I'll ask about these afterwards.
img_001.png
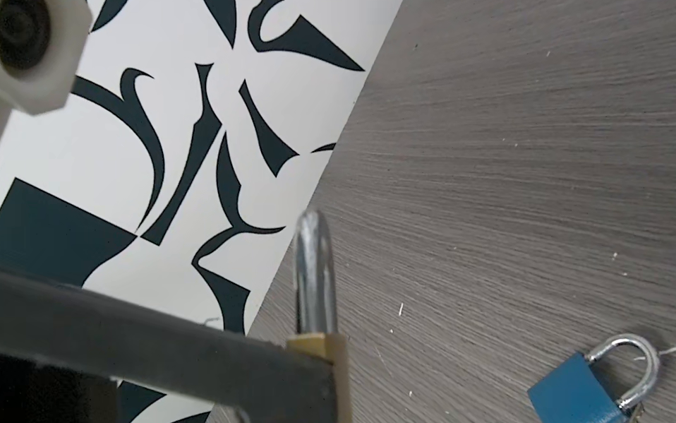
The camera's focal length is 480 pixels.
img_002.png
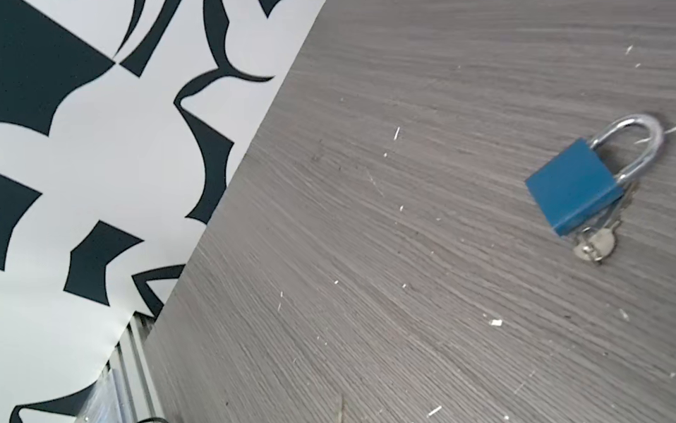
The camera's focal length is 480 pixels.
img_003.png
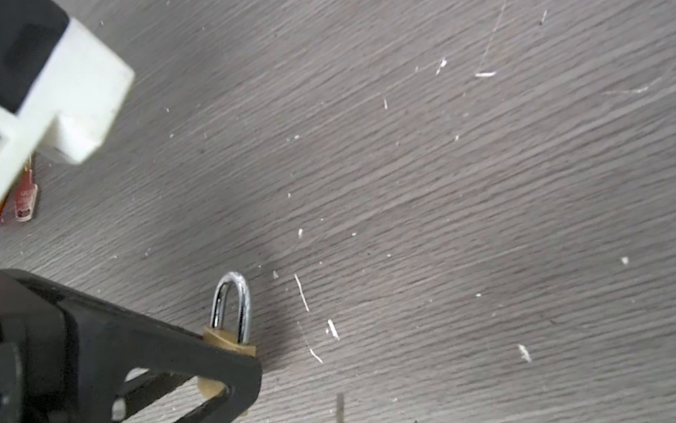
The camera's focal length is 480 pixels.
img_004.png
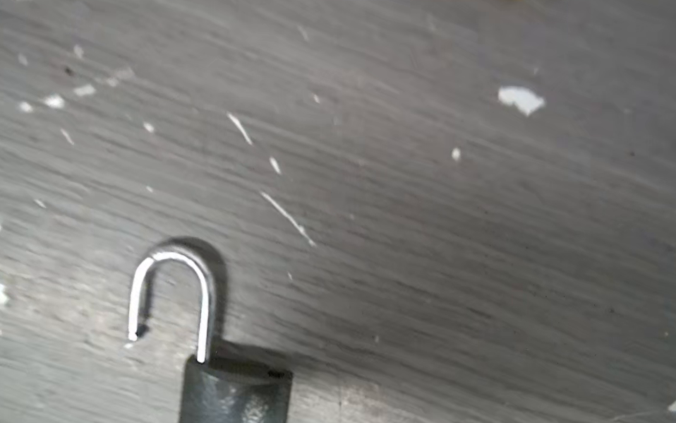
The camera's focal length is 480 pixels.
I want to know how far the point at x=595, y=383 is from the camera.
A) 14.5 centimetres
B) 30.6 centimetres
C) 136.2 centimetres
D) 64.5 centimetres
A
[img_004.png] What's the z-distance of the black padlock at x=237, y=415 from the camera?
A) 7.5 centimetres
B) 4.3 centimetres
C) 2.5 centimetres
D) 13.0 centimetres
D
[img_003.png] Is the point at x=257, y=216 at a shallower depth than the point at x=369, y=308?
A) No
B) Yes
A
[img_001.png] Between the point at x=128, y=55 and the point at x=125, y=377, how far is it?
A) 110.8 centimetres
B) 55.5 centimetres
B
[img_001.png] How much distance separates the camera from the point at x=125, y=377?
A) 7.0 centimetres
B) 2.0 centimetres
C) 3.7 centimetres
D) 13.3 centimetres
A
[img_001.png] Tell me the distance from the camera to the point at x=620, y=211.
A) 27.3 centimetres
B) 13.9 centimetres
A
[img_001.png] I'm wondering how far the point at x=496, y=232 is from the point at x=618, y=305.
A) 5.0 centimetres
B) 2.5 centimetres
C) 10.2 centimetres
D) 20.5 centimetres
C
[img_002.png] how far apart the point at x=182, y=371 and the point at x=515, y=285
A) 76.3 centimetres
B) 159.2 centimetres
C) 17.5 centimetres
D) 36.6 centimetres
D
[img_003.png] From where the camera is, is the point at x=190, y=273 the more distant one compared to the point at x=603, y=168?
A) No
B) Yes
B
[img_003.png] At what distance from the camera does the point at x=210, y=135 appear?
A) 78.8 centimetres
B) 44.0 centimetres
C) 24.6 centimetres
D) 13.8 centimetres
C
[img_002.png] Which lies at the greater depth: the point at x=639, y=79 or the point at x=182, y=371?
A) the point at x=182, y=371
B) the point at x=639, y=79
A
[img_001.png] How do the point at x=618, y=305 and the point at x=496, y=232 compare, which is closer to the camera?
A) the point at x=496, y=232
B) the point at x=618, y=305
B
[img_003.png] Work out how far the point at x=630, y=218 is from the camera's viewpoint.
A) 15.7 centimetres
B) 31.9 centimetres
A
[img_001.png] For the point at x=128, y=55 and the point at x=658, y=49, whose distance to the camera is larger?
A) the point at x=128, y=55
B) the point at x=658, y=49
A
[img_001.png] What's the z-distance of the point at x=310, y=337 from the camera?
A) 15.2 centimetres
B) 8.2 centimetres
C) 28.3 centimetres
B
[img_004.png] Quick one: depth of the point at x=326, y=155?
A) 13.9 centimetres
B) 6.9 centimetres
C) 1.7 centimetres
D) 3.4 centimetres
A
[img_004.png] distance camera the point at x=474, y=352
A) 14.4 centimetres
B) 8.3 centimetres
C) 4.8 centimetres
A
